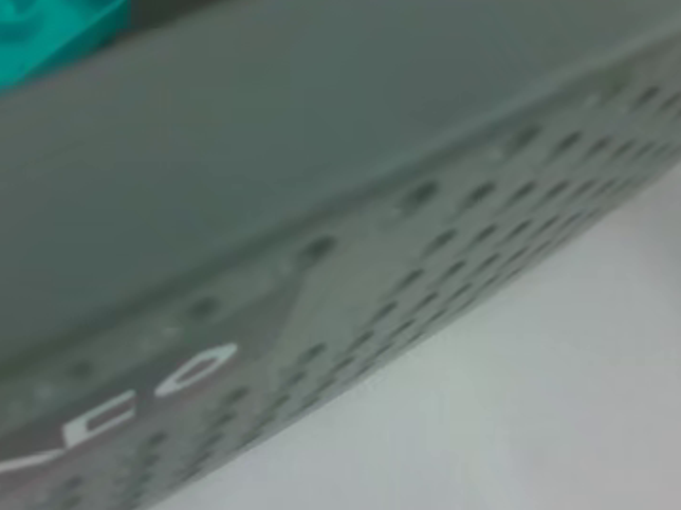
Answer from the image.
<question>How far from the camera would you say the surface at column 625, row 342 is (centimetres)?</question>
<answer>22.9 cm</answer>
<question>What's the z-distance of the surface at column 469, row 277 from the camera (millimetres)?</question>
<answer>153 mm</answer>
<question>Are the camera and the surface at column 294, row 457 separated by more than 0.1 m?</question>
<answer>Yes</answer>
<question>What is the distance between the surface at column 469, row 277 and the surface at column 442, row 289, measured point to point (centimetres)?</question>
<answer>1.0 cm</answer>
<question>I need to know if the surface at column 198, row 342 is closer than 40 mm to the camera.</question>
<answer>No</answer>
